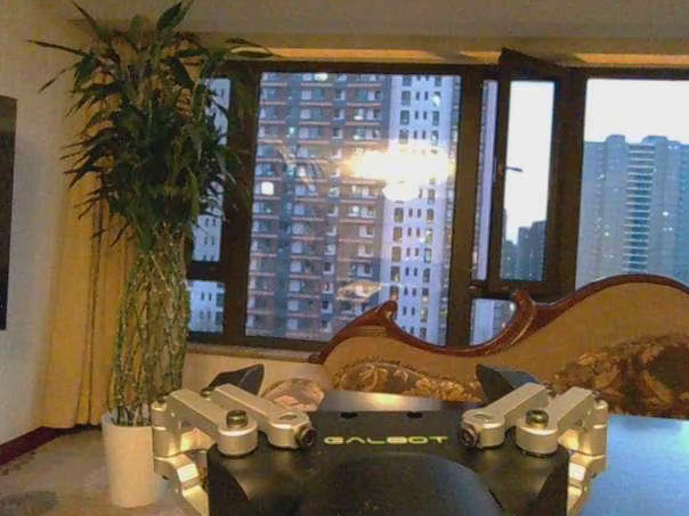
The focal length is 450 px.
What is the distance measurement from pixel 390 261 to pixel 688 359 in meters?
1.380

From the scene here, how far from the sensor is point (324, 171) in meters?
2.497

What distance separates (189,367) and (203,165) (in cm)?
121.3

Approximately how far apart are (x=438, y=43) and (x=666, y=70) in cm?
124.0

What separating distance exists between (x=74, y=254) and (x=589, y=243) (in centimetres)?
256.9

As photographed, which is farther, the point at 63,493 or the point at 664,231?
the point at 664,231

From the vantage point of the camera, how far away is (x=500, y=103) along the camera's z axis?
2291mm

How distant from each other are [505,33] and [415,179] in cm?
80.3

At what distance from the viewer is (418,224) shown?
97.53 inches

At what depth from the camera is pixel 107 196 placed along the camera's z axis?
170.8cm

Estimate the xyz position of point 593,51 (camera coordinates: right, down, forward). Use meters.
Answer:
(1.261, -1.045, 2.289)

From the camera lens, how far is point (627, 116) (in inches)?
95.25

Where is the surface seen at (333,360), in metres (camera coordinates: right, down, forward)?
(-0.042, 0.401, 1.758)

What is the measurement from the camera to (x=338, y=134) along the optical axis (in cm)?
249.4

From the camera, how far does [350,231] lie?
249.2 cm

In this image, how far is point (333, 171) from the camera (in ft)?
8.188

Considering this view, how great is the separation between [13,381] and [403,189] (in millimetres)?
2004

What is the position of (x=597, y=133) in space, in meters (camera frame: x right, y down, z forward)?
(1.360, -0.669, 2.425)

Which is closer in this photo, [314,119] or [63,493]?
[63,493]

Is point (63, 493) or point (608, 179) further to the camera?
point (608, 179)

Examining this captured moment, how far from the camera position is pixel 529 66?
2.318m
